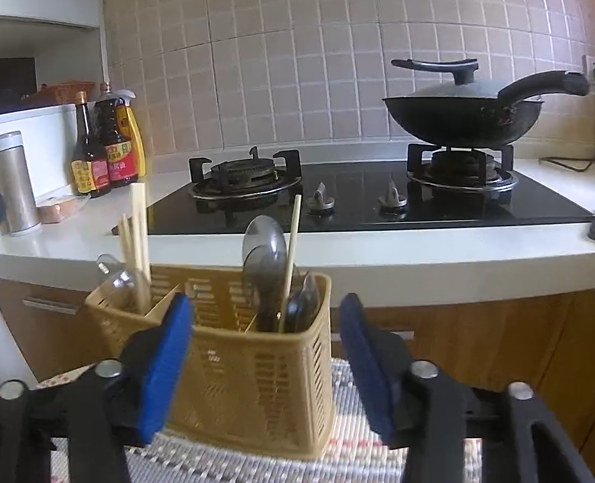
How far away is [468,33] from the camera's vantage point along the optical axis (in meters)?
0.698

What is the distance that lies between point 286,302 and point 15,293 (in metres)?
0.564

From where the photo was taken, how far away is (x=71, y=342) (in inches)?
19.20

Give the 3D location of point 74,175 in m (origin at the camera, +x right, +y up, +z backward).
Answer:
(-0.587, 0.168, -0.760)

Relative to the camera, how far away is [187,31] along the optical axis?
2.592 ft

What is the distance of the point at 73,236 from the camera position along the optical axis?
48.1 cm

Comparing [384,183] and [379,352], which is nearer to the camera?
[379,352]

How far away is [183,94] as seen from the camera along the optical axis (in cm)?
86.8

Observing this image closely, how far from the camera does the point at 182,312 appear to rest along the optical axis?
10.8cm

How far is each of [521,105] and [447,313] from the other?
1.091 ft

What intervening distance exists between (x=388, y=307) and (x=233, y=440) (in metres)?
0.206

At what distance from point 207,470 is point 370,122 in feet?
2.696

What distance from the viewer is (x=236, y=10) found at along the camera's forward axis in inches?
29.77

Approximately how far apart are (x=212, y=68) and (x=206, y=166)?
0.343 metres

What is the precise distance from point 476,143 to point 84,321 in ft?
2.254

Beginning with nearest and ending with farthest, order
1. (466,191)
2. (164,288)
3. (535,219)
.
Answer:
(164,288), (535,219), (466,191)

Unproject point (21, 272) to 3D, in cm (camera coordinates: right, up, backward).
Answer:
(-45.0, -6.0, -43.2)

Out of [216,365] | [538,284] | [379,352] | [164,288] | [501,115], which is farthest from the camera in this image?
[501,115]

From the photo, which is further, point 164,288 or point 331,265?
point 331,265

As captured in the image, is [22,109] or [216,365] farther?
[22,109]

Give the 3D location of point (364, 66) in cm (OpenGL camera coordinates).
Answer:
(17.8, 43.7, -78.1)

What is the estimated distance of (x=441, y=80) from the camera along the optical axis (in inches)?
30.02

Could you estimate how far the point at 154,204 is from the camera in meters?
0.601
